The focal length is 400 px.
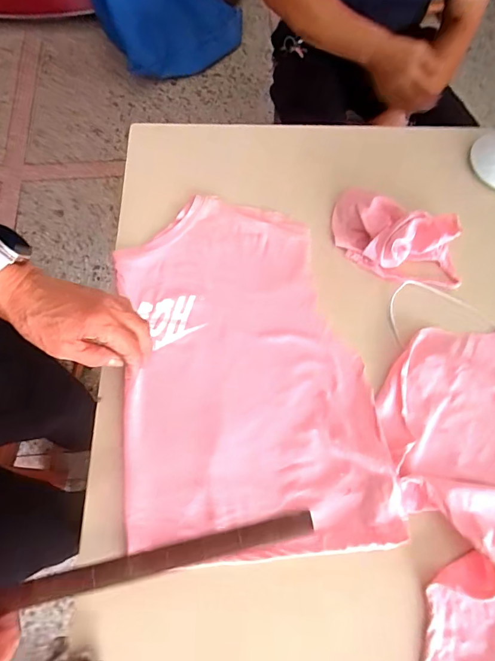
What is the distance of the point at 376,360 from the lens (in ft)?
1.50

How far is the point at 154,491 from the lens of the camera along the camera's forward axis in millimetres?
413

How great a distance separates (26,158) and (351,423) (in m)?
1.40

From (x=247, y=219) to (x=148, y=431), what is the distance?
0.29 meters

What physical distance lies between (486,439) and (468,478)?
49 millimetres

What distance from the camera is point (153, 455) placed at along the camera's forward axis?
1.401 ft

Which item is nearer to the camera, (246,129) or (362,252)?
(362,252)

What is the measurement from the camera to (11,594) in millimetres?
355

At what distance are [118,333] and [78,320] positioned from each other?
37 mm

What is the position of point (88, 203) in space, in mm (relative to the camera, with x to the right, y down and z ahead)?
(-505, -401, 1272)

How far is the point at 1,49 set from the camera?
1456 millimetres

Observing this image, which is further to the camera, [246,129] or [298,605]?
[246,129]

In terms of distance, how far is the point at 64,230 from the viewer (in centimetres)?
124.4

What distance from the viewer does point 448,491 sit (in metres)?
0.41

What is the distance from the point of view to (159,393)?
0.45 m

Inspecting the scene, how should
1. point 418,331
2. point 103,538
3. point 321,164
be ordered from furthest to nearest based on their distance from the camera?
point 321,164
point 418,331
point 103,538

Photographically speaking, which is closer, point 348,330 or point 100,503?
point 100,503

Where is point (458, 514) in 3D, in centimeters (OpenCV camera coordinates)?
(21.3, 18.5, 40.5)

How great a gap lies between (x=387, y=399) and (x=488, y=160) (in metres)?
0.36

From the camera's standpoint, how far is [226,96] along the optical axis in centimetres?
138.5

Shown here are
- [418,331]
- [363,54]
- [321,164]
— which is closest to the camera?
[418,331]

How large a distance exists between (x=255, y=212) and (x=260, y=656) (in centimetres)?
48.8

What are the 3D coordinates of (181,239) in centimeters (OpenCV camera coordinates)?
(-8.3, -11.5, 50.6)
